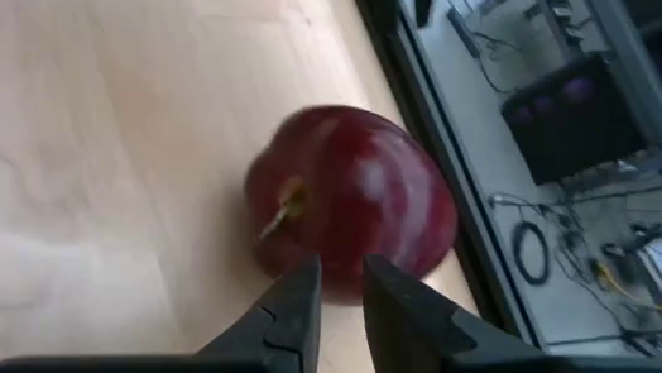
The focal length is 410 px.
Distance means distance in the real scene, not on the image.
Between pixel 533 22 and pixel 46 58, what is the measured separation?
304.2cm

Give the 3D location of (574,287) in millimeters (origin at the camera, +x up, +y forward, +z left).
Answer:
(-497, 2059, -1188)

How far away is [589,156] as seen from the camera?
1.980m

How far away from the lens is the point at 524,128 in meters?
2.176

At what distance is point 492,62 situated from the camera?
2338 millimetres

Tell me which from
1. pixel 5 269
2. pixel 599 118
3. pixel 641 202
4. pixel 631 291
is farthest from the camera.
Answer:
pixel 641 202

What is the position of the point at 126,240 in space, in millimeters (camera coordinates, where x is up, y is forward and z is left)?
(-19, 138, 71)

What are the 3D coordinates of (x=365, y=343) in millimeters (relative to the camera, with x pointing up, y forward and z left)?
(-70, 183, -15)

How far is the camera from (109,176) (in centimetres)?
14.1

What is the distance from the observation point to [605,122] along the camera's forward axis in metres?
1.909

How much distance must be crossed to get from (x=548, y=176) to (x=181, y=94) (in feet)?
7.451

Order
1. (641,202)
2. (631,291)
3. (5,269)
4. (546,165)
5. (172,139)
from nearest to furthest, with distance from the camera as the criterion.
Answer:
(5,269), (172,139), (546,165), (631,291), (641,202)

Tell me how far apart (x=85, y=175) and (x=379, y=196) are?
100mm

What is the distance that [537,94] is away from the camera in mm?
2126

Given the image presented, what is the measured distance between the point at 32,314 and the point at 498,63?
2.579 m

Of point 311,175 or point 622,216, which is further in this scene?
point 622,216

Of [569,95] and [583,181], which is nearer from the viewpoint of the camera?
[569,95]

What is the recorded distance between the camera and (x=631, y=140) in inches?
72.97

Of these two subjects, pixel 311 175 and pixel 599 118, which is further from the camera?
pixel 599 118

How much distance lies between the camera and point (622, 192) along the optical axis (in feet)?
8.205

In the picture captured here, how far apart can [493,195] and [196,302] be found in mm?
1920

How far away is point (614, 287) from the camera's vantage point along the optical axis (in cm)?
229.9

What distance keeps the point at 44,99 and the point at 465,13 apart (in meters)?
2.530
